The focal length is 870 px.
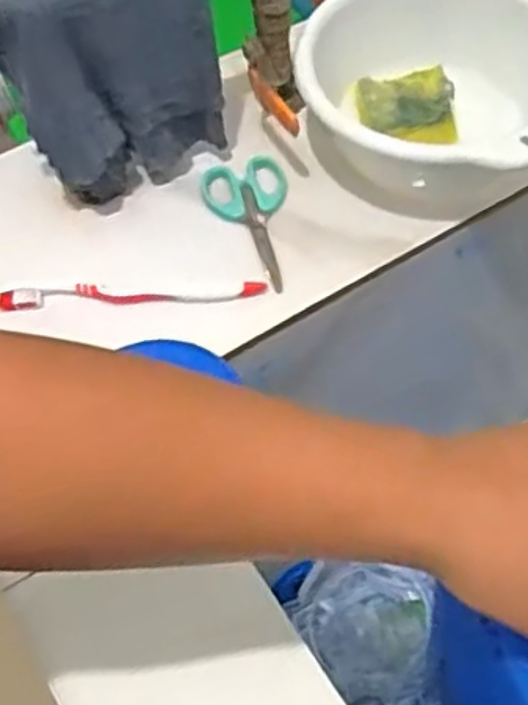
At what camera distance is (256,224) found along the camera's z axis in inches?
25.83

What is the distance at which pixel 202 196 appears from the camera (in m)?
0.68

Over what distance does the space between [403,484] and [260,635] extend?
0.20 meters

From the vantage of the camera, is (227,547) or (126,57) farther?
(126,57)

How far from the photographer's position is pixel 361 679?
0.79 meters

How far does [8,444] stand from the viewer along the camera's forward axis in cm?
30.0

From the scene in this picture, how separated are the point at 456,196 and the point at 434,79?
4.22 inches

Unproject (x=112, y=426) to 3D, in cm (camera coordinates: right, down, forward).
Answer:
(-5.3, 2.6, 31.4)

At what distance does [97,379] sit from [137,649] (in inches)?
9.51

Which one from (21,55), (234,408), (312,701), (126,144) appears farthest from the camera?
(126,144)

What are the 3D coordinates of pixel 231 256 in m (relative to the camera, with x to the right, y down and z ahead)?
(-0.023, -0.070, 0.641)

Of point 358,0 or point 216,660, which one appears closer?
point 216,660

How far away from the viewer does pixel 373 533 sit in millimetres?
340

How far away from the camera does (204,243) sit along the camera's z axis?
2.121ft

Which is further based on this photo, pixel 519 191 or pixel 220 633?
pixel 519 191

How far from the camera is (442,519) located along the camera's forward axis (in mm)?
343

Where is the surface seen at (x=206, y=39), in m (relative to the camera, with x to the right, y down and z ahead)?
(-0.039, -0.214, 0.610)

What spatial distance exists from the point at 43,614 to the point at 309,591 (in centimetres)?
40.0

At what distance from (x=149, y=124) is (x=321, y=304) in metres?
0.18

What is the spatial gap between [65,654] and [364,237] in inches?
13.51

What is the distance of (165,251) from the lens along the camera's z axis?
645 mm

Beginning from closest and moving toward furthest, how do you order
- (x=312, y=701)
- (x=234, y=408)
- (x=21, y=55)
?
(x=234, y=408), (x=312, y=701), (x=21, y=55)

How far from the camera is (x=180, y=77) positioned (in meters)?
0.62
